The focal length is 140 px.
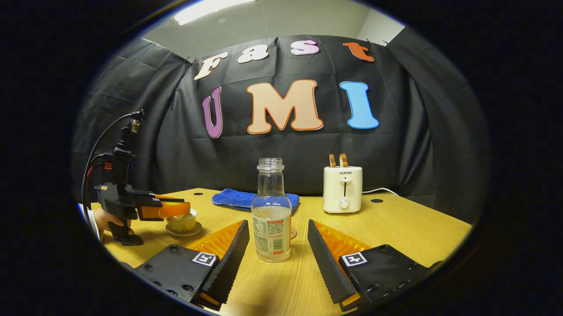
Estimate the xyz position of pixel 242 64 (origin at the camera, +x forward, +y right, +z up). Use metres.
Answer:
(0.705, -0.272, 0.758)

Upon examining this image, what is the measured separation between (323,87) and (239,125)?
1.620 feet

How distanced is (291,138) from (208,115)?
21.83 inches

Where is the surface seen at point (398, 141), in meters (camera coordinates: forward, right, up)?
(0.509, 0.577, 0.117)

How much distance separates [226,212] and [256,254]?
0.269 m

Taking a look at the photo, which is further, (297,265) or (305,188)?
(305,188)

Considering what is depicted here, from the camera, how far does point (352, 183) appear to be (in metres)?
0.375

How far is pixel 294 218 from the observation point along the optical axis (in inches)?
15.70

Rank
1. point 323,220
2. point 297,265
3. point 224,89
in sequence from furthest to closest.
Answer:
1. point 224,89
2. point 323,220
3. point 297,265

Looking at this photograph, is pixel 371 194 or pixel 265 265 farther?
pixel 371 194

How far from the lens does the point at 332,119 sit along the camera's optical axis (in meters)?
0.591

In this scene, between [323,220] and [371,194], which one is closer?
[323,220]

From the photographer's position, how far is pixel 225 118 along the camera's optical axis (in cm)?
73.0

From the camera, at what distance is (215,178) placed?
2.535 ft

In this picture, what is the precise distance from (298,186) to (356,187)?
32.9 cm

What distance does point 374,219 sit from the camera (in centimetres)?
31.0

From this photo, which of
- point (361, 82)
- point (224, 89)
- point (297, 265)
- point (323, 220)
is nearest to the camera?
point (297, 265)

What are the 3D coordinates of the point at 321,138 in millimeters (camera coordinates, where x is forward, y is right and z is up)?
(611, 181, 121)

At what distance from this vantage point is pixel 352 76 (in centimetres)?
54.2

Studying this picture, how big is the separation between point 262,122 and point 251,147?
0.507 feet

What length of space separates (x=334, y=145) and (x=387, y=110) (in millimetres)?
374

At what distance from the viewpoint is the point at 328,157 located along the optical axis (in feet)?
2.007

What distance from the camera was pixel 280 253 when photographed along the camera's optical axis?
0.180 m
